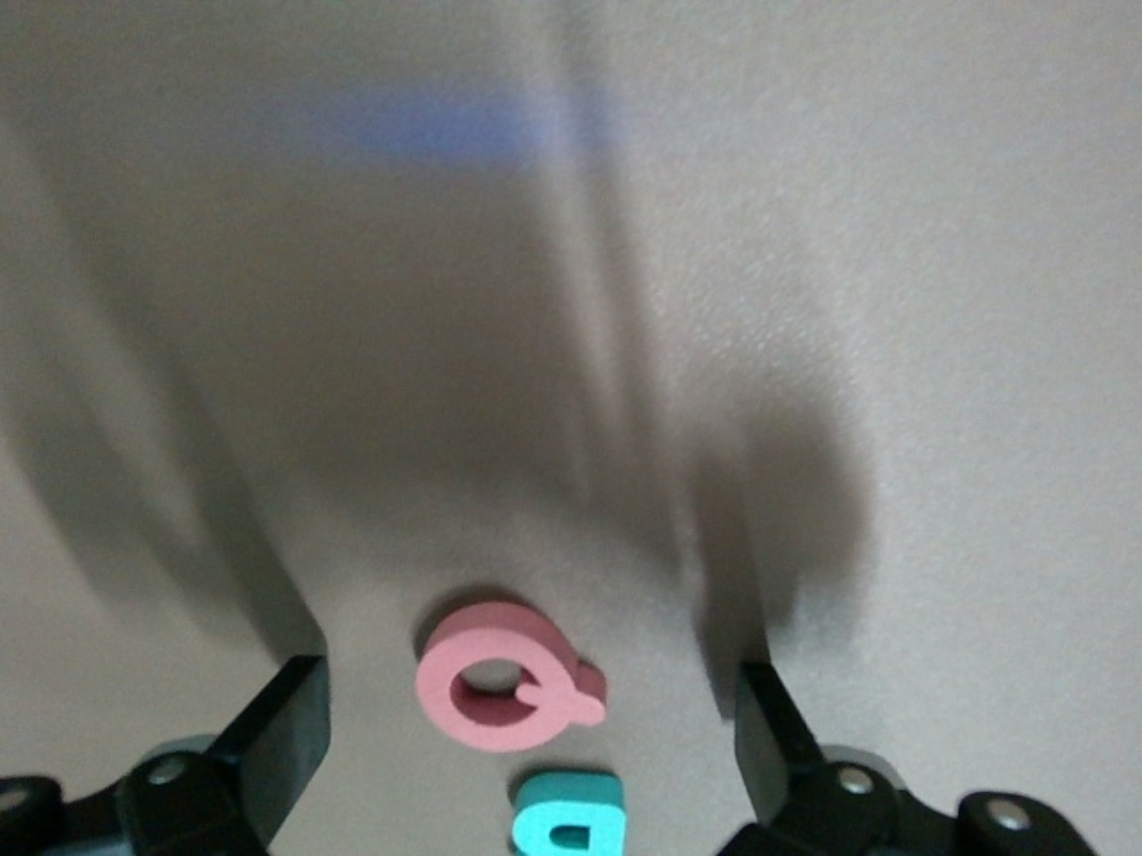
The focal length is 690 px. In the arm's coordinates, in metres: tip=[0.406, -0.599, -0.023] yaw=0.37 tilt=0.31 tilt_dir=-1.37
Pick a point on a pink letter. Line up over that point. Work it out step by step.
Pink letter: at (504, 674)
Where the gripper would land: (533, 697)
Gap right in the picture ≈ -0.004 m
Gap up in the picture ≈ 0.020 m
Picture right, in the arm's axes = (cos(yaw), sin(yaw)) = (cos(0.37), sin(0.37)) = (0.932, 0.362)
Picture up, in the arm's axes = (-sin(yaw), cos(yaw)) = (-0.362, 0.932)
Move = gap right * picture right + gap up * picture up = -0.004 * (0.932, 0.362) + 0.020 * (-0.362, 0.932) = (-0.011, 0.017) m
Goal = tip + move = (0.406, -0.599) + (-0.011, 0.017) = (0.395, -0.582) m
Distance to move = sqrt((-0.011)^2 + 0.017^2) = 0.02025 m
Already lined up (within 0.02 m)? 0.02025 >= 0.02, so no
